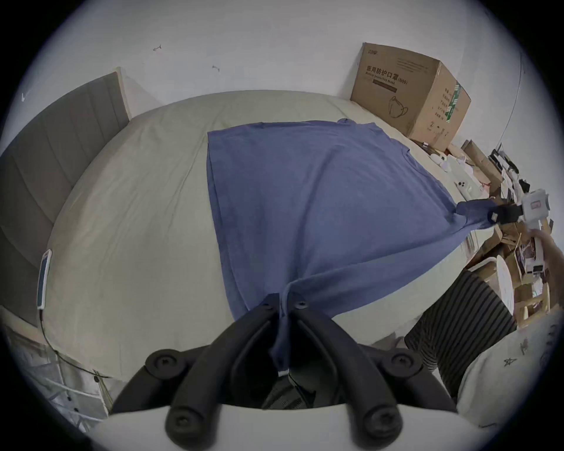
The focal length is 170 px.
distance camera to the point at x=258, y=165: 0.30 m
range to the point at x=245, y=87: 0.76 m
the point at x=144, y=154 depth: 0.32 m
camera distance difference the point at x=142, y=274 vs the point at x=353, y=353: 0.12 m
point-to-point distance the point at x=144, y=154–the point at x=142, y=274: 0.36 m
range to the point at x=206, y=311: 0.16 m
